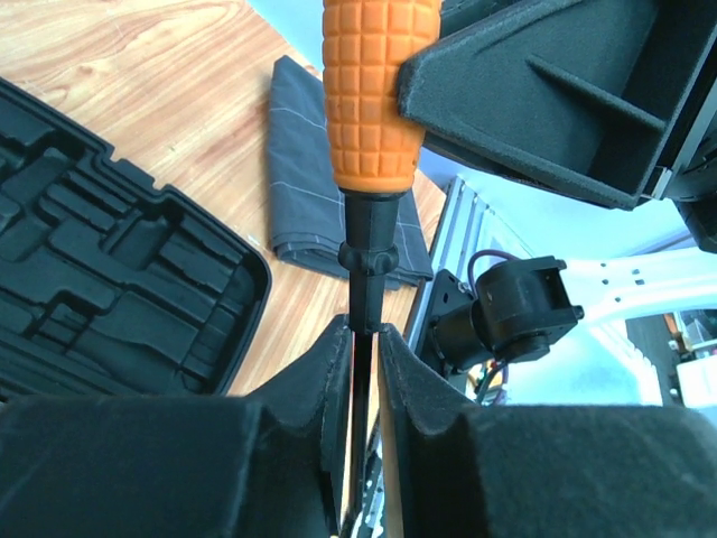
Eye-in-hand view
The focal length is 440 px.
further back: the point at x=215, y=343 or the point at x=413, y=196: the point at x=413, y=196
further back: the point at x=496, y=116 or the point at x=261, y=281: the point at x=261, y=281
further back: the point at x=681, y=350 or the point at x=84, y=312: the point at x=681, y=350
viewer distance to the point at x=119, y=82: 37.2cm
